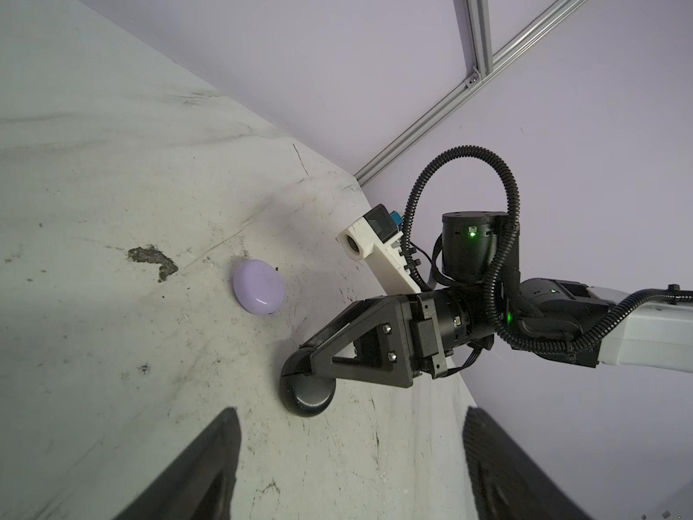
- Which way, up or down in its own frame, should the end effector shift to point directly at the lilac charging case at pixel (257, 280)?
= down
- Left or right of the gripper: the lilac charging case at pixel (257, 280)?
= left
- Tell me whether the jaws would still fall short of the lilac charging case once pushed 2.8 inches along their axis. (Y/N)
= Y
